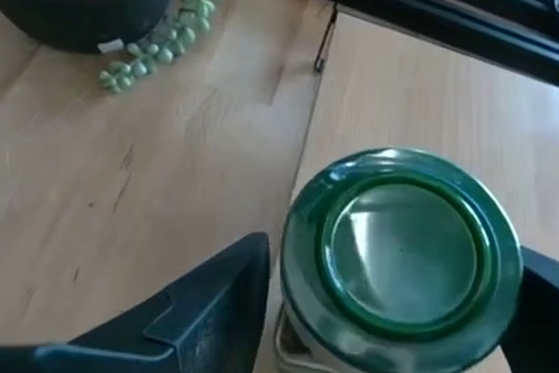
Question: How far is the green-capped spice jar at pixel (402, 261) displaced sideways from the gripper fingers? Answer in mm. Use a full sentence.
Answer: Laterally, the green-capped spice jar at pixel (402, 261) lies away from the gripper tips by 2 mm to the right.

